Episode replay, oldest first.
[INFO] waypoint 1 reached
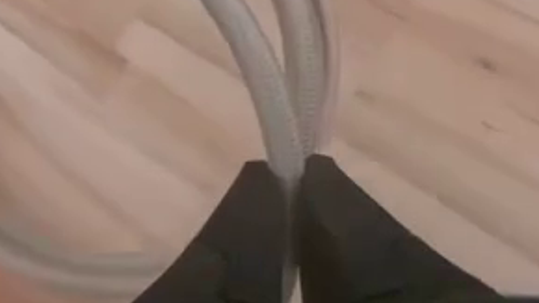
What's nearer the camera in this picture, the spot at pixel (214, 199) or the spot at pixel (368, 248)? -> The spot at pixel (368, 248)
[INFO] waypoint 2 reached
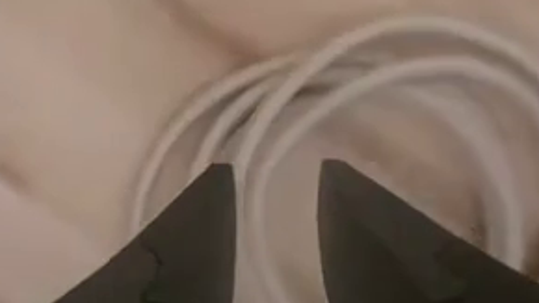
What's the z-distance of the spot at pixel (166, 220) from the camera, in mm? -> 80 mm
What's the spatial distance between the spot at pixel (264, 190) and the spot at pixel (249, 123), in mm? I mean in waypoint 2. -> 26 mm
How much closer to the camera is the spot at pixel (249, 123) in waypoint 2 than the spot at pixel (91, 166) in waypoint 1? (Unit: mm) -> 104 mm
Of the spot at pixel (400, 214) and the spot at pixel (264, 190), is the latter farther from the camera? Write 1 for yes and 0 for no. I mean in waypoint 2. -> 1
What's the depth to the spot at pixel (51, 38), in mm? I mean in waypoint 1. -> 335 mm
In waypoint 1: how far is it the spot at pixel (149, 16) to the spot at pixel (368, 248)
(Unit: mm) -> 278 mm
